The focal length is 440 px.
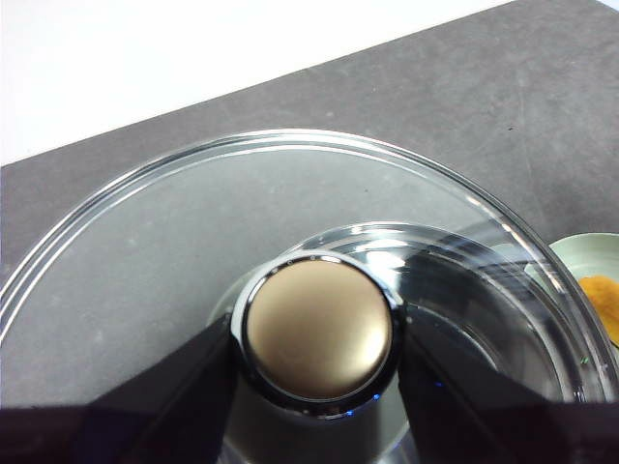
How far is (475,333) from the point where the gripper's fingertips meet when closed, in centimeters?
6.8

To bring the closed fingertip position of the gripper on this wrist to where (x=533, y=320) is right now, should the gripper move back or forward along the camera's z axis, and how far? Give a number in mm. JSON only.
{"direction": "forward", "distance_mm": 33}

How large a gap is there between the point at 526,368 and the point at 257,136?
135mm

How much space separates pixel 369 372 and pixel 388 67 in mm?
738

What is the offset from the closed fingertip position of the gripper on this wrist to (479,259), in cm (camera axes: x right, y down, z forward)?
(6.0, -1.9, 4.3)

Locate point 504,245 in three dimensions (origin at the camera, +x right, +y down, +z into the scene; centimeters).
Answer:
(7.2, 0.5, 16.9)

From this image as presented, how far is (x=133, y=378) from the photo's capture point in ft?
0.295

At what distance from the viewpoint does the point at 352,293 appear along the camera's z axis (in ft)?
0.354

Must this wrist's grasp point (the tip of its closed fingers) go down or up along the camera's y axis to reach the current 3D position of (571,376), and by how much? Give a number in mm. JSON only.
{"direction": "down", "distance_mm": 19}

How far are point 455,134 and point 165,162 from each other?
0.536m

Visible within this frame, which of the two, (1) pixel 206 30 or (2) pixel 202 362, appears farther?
(1) pixel 206 30

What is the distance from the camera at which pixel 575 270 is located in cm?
47.1

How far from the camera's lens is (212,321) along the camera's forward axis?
174 mm

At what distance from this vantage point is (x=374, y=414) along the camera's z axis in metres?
0.116

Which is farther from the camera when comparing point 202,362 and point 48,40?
point 48,40

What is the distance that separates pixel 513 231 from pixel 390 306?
0.086 meters

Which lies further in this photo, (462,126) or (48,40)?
(462,126)

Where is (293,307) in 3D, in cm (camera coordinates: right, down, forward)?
(-0.6, 1.8, 10.6)

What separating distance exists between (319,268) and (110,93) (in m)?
0.637

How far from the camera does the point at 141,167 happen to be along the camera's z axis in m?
0.175

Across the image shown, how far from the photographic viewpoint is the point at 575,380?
0.148 metres

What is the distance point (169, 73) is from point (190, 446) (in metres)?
0.661

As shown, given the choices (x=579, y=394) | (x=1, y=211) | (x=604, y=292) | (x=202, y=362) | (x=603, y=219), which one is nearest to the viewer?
(x=202, y=362)

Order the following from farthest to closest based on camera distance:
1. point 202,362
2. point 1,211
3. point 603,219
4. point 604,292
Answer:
point 1,211, point 603,219, point 604,292, point 202,362

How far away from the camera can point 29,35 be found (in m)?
0.539

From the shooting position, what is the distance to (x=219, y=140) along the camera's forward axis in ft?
0.596

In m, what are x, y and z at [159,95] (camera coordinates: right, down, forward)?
(-0.239, -0.209, 0.670)
